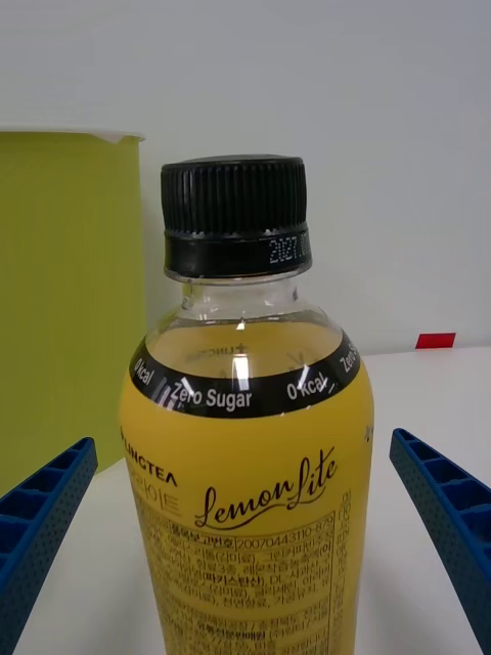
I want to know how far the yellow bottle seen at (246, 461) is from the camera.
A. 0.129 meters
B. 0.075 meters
B.
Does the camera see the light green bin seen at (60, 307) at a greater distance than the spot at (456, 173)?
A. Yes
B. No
B.
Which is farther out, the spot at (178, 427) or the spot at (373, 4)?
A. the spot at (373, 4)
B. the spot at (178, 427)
A.
